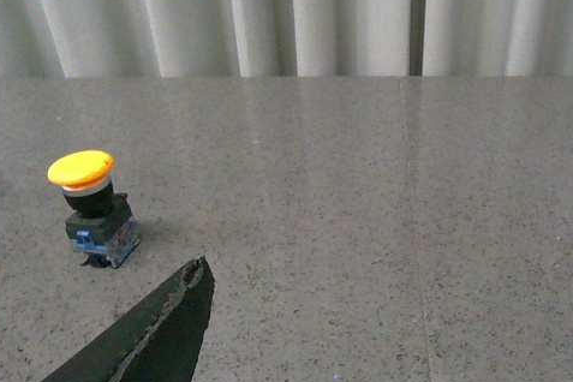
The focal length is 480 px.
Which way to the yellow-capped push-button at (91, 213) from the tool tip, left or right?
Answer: left
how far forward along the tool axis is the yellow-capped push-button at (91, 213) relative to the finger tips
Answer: 17.5 cm
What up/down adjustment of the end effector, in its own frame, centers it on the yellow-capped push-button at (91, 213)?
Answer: down: 11.3 cm
